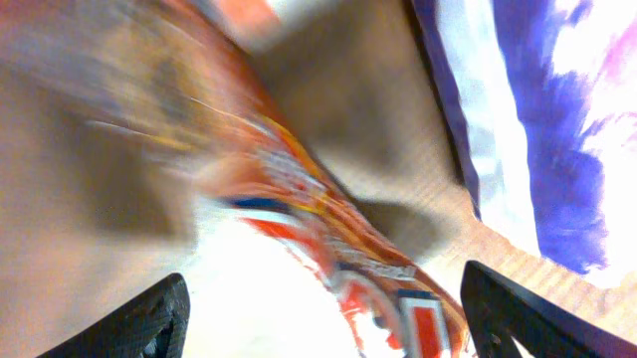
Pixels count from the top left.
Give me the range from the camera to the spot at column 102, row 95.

8.6 cm

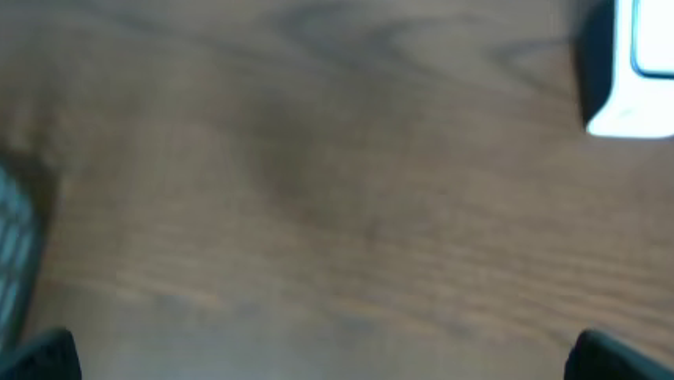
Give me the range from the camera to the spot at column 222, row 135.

41.8 cm

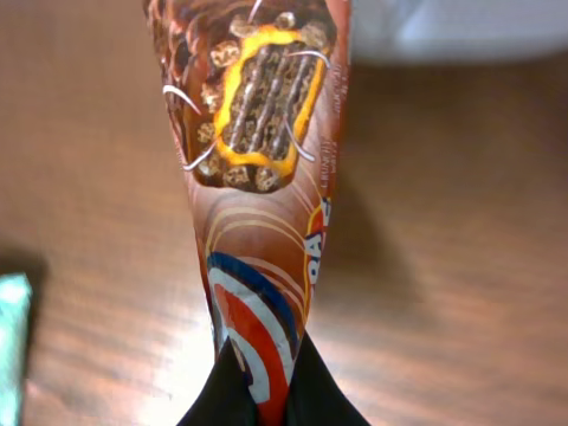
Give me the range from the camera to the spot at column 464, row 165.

15.9 cm

